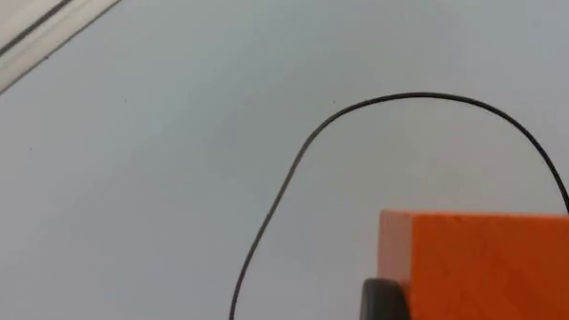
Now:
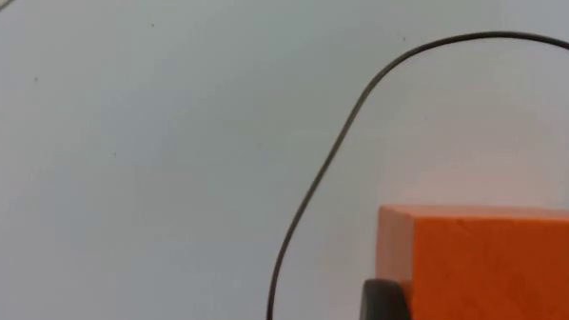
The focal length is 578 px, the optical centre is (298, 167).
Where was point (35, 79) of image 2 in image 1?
[31, 148]
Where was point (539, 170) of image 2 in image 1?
[455, 205]
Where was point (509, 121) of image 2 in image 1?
[427, 165]
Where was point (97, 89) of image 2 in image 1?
[82, 153]
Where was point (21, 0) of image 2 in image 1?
[18, 84]
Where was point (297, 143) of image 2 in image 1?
[250, 191]
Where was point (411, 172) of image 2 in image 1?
[347, 212]
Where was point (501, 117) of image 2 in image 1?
[420, 162]
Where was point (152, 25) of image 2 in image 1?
[126, 99]
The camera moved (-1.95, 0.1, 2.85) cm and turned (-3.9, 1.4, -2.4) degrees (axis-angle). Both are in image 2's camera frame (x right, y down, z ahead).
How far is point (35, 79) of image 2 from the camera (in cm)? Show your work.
Match in image 1: (31, 148)
Lens distortion: small
With the camera's turn undone = (31, 148) rotated by (3.9, -1.4, 2.4) degrees = (14, 96)
Parallax in x = 14 - 35 = -21 px
Pixels from centre = 14 - 298 = -284 px
Depth = (focal length * move right - pixels from centre * move ahead) / parallax = (578 * (-1.95) - (-284) * 2.85) / (-21) = (-1127.1 - (-809.4)) / (-21) = -317.7 / (-21) = 15.1 cm
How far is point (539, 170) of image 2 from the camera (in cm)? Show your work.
Match in image 1: (455, 205)
Lens distortion: small
With the camera's turn undone = (455, 205) rotated by (3.9, -1.4, 2.4) degrees = (439, 172)
Parallax in x = 439 - 539 = -100 px
Pixels from centre = 439 - 298 = 141 px
Depth = (focal length * move right - pixels from centre * move ahead) / parallax = (578 * (-1.95) - 141 * 2.85) / (-100) = (-1127.1 - 401.85) / (-100) = -1528.95 / (-100) = 15.3 cm
